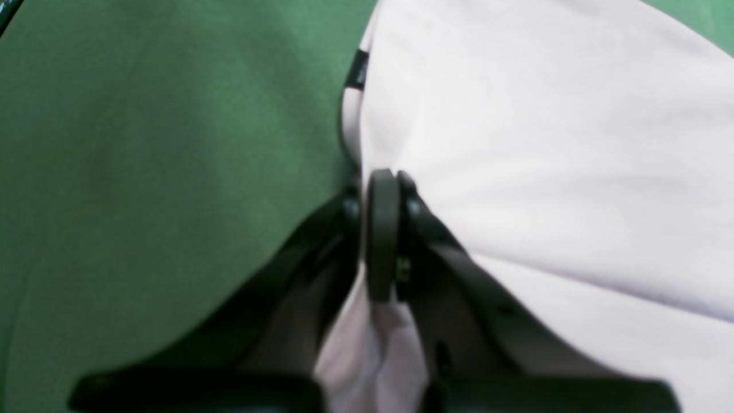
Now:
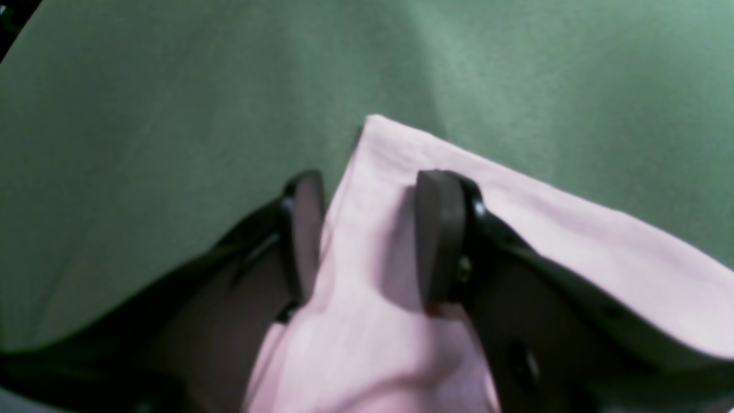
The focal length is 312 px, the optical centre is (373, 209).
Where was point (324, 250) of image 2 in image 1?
hidden
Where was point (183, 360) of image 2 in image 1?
on the gripper
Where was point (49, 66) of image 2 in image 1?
out of view
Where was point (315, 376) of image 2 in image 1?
out of view
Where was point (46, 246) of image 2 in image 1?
out of view
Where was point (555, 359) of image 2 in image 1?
on the gripper
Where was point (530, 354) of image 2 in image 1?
on the gripper
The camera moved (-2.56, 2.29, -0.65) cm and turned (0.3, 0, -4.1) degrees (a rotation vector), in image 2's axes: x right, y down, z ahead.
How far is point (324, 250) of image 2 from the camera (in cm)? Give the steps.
Same point in image 1: hidden, so can't triangulate
Estimated depth ≈ 11.8 cm
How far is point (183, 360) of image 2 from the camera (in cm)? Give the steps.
Same point in image 1: it moves with the camera, so can't triangulate
Estimated depth ≈ 5.6 cm
